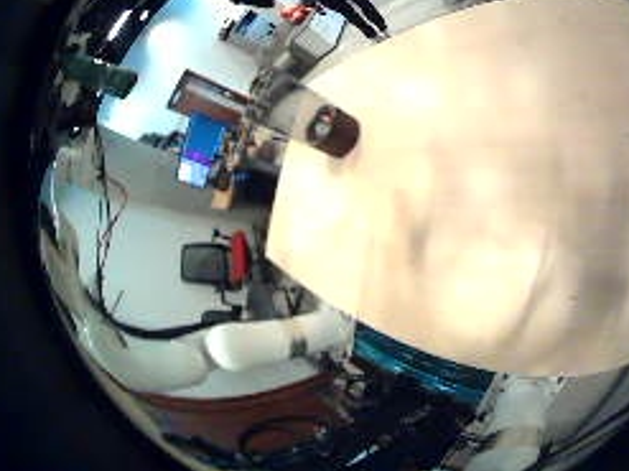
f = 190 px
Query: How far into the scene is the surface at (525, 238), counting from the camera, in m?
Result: 0.156 metres.
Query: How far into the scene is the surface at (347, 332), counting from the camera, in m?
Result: 0.475 metres.
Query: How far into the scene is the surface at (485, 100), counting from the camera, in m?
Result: 0.170 metres.
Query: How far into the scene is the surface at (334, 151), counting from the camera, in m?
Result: 0.427 metres.
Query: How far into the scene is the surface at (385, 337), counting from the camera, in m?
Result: 0.404 metres.
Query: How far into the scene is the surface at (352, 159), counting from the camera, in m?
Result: 0.428 metres.
